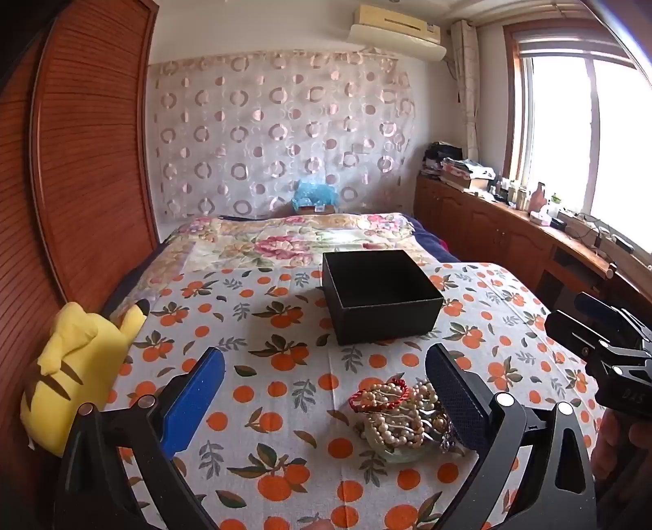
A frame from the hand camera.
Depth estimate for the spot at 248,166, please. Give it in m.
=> Roughly 1.851 m.
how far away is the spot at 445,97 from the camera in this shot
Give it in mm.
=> About 1738 mm.
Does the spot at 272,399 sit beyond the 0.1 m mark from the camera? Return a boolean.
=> True
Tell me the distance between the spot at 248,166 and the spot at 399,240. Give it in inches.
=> roughly 53.9 in
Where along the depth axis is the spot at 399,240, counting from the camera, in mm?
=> The spot at 399,240 sits about 1290 mm away.
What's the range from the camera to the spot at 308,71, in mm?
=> 1512 mm.
